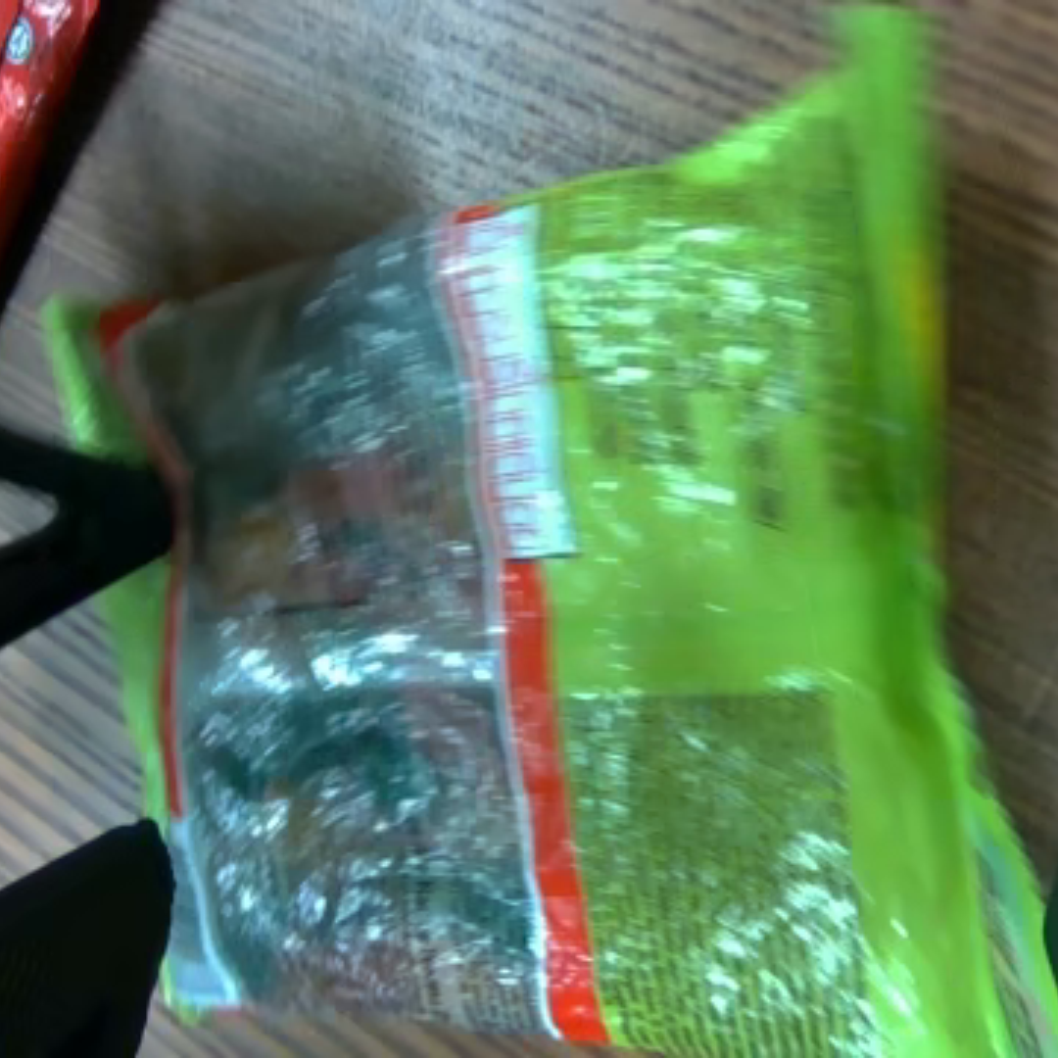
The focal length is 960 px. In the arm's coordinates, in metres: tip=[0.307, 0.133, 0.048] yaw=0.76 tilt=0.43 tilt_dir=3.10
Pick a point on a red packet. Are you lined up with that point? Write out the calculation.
Red packet: pixel (7, 60)
Spot straight below the gripper: (695, 741)
Offset right in the picture: about -0.133 m
Offset up in the picture: about 0.108 m
Picture right, in the arm's axes = (cos(yaw), sin(yaw)) = (cos(0.76), sin(0.76)) = (0.725, 0.689)
Picture up, in the arm's axes = (-sin(yaw), cos(yaw)) = (-0.689, 0.725)
Move = offset right * picture right + offset up * picture up = -0.133 * (0.725, 0.689) + 0.108 * (-0.689, 0.725) = (-0.171, -0.013) m
Goal = tip + move = (0.307, 0.133) + (-0.171, -0.013) = (0.136, 0.120) m
Length of the move = sqrt((-0.171)^2 + (-0.013)^2) = 0.171 m
Lined up (within 0.02 m)? 0.171 >= 0.02, so no
